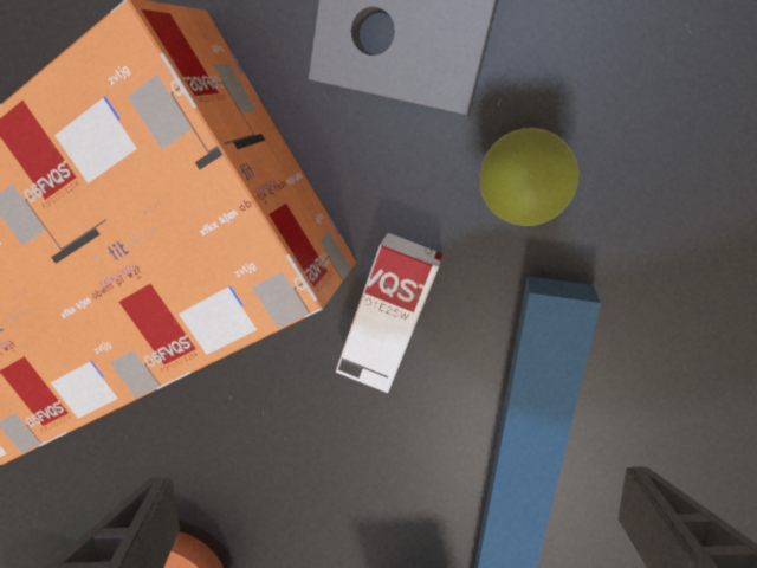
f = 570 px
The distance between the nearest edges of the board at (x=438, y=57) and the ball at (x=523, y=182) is 1.7 cm.
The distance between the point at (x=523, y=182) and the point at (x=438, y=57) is 6.4 cm.
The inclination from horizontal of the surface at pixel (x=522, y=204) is 22°.
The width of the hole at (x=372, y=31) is 1.9 cm.
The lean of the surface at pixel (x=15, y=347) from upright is 90°.
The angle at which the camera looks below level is 66°.
